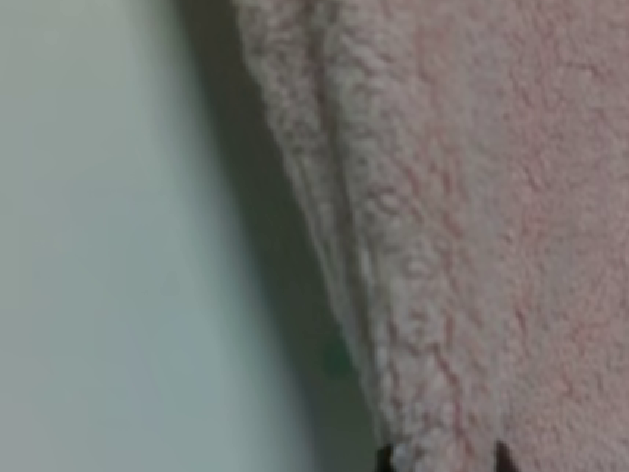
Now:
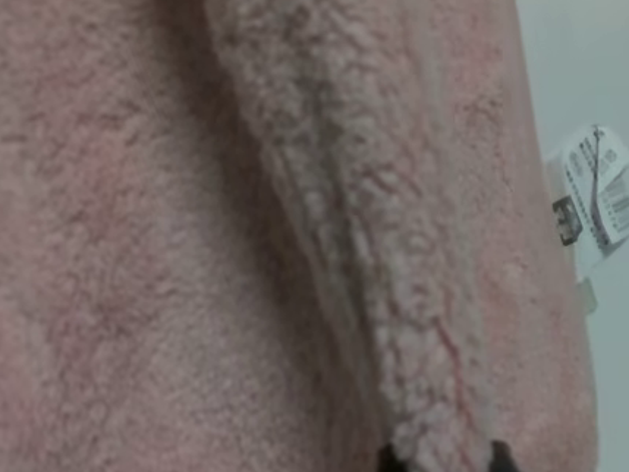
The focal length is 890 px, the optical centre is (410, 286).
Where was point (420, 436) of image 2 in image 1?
moved
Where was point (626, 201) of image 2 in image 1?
out of view
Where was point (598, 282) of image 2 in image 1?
out of view
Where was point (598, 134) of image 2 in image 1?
out of view
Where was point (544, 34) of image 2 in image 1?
out of view
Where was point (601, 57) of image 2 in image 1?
out of view
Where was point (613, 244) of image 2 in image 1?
out of view
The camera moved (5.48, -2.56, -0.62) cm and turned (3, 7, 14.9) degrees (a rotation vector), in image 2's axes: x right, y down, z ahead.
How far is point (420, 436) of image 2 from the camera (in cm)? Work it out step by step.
Same point in image 1: it moved, so can't triangulate
Depth ≈ 9.8 cm
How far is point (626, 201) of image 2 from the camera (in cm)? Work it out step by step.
Same point in image 1: out of view, so can't triangulate
Depth ≈ 22.1 cm
